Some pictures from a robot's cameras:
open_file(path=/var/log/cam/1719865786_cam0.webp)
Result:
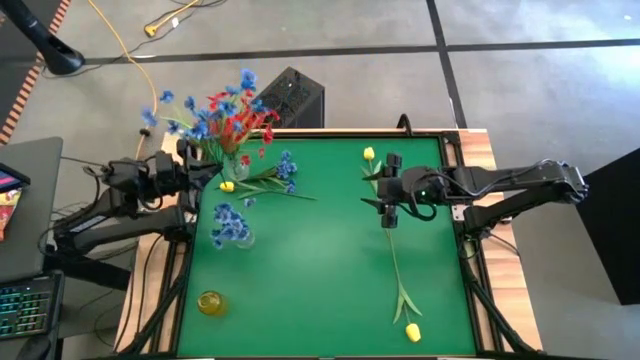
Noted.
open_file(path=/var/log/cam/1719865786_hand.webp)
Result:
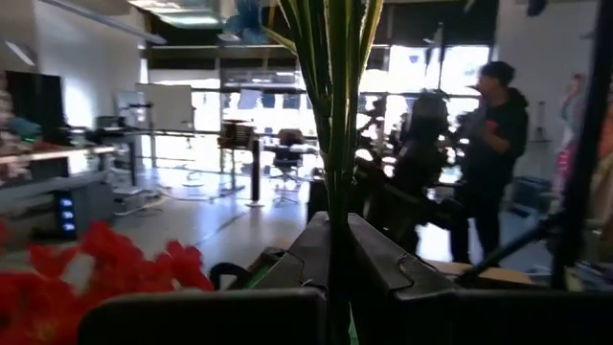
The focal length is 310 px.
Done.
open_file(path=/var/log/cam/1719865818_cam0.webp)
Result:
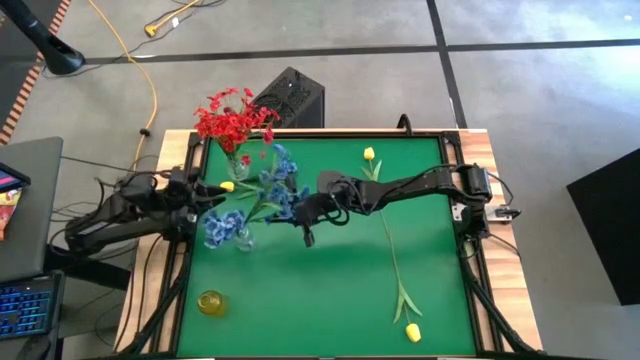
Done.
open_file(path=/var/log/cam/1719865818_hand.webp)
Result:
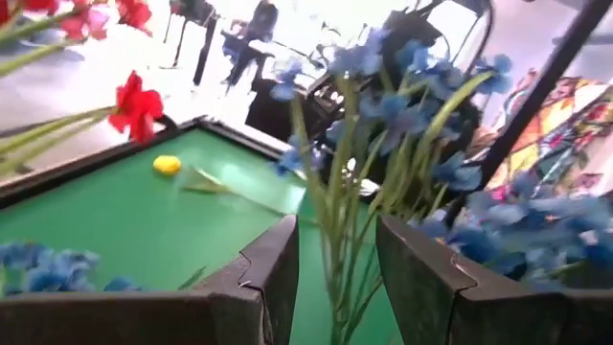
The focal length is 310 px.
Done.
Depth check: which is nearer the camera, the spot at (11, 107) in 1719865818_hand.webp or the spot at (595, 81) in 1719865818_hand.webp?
the spot at (11, 107) in 1719865818_hand.webp
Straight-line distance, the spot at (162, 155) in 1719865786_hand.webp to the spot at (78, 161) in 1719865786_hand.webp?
about 1.58 metres
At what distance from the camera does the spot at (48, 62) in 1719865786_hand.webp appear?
about 3.37 metres
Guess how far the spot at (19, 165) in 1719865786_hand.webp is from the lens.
about 2.53 metres
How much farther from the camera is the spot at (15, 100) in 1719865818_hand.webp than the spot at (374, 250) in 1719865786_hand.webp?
2.06 metres
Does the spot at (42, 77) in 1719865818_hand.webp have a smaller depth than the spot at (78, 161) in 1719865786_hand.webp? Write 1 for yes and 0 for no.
1
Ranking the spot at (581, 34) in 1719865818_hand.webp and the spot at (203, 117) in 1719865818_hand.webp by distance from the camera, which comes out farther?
the spot at (203, 117) in 1719865818_hand.webp
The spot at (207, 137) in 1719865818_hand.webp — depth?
about 0.80 metres
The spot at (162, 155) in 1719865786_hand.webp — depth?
about 4.66 metres
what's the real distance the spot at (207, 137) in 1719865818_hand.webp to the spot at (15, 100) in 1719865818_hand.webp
about 2.26 metres
